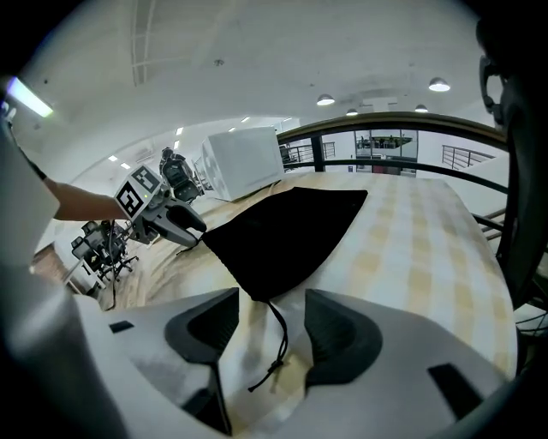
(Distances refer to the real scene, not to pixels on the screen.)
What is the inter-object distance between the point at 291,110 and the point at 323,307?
511.8 cm

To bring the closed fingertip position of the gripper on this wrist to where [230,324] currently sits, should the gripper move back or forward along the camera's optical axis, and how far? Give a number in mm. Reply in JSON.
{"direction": "back", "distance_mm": 29}

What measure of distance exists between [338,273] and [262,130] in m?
0.546

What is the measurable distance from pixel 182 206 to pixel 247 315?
0.907ft

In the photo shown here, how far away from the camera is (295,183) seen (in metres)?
0.512

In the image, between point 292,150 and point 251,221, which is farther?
point 292,150

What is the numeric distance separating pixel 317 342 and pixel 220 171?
46.7 centimetres

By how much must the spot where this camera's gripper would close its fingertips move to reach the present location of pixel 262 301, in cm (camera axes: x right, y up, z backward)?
(-0.5, -2.9, -2.1)

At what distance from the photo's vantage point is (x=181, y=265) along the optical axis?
0.218m

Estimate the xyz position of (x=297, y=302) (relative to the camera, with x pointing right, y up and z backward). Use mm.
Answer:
(25, -79, -121)

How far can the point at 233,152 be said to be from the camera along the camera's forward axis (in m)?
0.401

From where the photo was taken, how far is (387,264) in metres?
0.124

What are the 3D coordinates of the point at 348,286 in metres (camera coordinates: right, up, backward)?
(0.080, -0.066, -0.120)

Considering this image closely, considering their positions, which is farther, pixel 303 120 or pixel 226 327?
pixel 303 120

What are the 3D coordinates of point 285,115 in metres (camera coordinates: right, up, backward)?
(0.385, 3.533, -3.409)

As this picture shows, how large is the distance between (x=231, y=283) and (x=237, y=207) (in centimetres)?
29.6

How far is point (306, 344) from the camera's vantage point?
0.084 metres

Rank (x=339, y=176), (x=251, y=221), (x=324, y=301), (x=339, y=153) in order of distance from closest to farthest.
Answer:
1. (x=324, y=301)
2. (x=251, y=221)
3. (x=339, y=176)
4. (x=339, y=153)

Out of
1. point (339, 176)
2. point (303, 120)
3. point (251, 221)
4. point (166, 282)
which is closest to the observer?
point (166, 282)

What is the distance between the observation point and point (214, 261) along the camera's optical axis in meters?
0.208

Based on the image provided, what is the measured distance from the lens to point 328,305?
65 mm

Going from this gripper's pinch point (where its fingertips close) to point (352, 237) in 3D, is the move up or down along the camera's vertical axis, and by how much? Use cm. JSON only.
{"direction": "up", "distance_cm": 3.4}

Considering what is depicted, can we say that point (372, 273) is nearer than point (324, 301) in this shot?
No

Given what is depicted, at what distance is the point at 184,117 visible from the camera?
1897 mm

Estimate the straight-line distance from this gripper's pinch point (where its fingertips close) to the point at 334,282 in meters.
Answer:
0.079

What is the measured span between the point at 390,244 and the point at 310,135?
29.46 inches

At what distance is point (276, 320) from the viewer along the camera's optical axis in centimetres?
10.9
